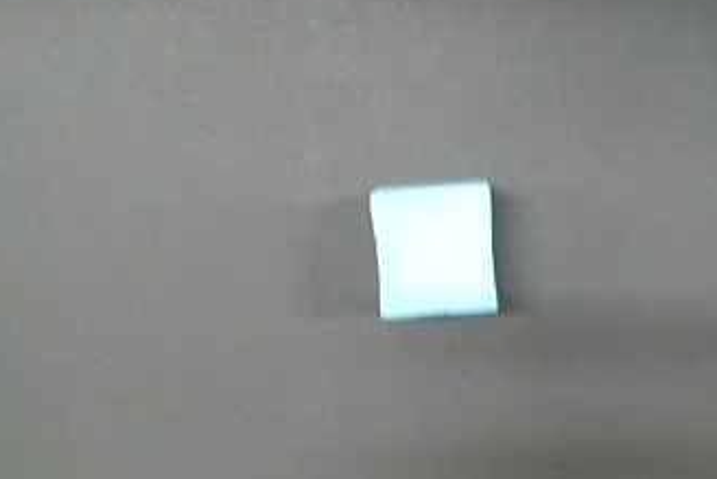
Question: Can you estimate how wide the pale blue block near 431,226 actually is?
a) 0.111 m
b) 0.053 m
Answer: b

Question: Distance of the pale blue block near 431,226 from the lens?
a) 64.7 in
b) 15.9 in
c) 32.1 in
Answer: b

